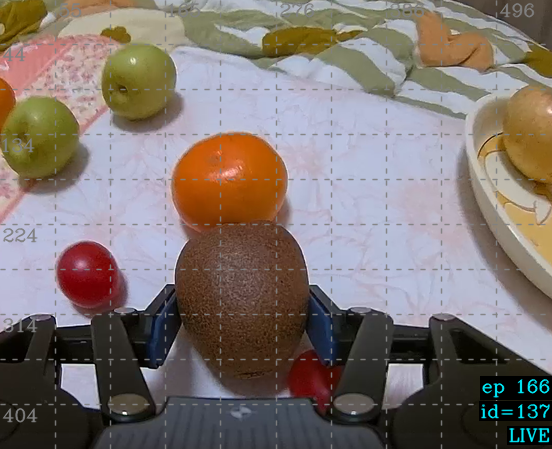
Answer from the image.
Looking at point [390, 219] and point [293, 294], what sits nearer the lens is point [293, 294].
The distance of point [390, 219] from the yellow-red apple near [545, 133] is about 0.125 m.
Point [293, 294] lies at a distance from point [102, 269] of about 0.093 m.
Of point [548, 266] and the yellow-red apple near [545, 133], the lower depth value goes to point [548, 266].
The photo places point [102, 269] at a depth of 0.163 m.
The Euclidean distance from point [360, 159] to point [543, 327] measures 0.161 m.
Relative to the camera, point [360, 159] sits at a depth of 0.249 m.
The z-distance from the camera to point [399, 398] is 0.154 m.
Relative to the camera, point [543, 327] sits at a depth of 0.179 m.
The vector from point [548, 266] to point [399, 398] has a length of 0.102 m.
